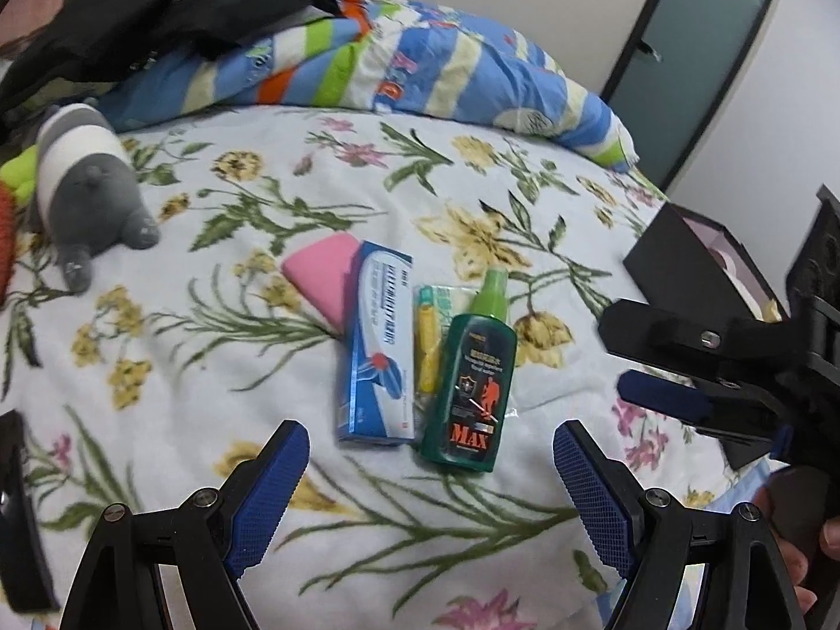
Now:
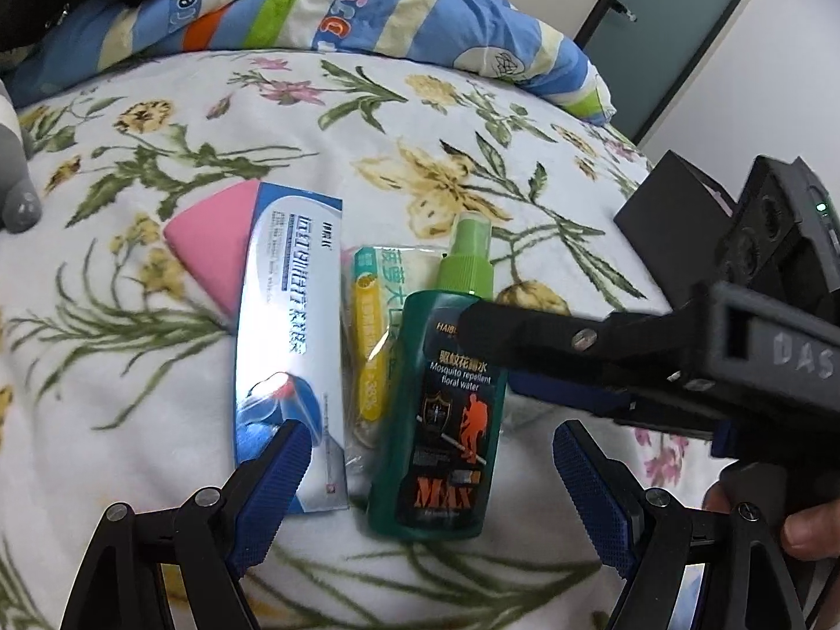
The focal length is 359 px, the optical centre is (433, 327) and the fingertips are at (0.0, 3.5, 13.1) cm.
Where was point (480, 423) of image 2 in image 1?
[494, 396]
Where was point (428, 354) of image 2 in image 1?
[463, 351]
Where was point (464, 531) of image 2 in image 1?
[481, 463]
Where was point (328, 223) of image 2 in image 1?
[405, 271]
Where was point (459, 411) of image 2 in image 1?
[481, 386]
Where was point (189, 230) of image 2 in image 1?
[300, 266]
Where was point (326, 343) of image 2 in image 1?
[404, 342]
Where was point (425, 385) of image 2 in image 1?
[461, 368]
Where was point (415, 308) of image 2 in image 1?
[457, 325]
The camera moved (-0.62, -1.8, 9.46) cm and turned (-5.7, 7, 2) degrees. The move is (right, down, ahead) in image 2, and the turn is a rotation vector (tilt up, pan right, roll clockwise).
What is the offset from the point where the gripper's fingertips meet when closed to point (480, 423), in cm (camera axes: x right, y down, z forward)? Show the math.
In image 1: (494, 396)
Lens distortion: small
Corrected for the turn = (494, 396) rotated by (5.7, -7, -2) degrees = (451, 357)
Shift in y = 357 - 423 = -66 px
Pixels from centre = 357 - 327 = 30 px
Depth = (focal length * move down - pixels from centre * move ahead) / shift = (359 * (-1.8) - 30 * 9.46) / (-66) = (-646.2 - 283.8) / (-66) = -930 / (-66) = 14.1 cm
Right of the camera = (x - centre x) * depth / focal length = (480 - 433) * 14.1 / 359 = 1.8 cm
Down from the camera = (y - centre y) * depth / focal length = (423 - 327) * 14.1 / 359 = 3.8 cm
Offset = (right, down, depth) - fingertips = (1.8, 3.8, 14.1) - (0.0, 3.5, 13.1) = (1.8, 0.3, 1.0) cm
Between the fingers? maybe
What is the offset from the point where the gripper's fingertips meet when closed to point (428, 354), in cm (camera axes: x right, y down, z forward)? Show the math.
In image 1: (463, 351)
Lens distortion: small
Corrected for the turn = (463, 351) rotated by (5.7, -7, -2) degrees = (419, 315)
Shift in y = 315 - 354 = -39 px
Pixels from centre = 315 - 327 = -12 px
Depth = (focal length * move down - pixels from centre * move ahead) / shift = (359 * (-1.8) - (-12) * 9.46) / (-39) = (-646.2 - (-113.52)) / (-39) = -532.68 / (-39) = 13.7 cm
Right of the camera = (x - centre x) * depth / focal length = (428 - 433) * 13.7 / 359 = -0.2 cm
Down from the camera = (y - centre y) * depth / focal length = (354 - 327) * 13.7 / 359 = 1.0 cm
Offset = (right, down, depth) - fingertips = (-0.2, 1.0, 13.7) - (0.0, 3.5, 13.1) = (-0.2, -2.5, 0.6) cm
Between the fingers? no
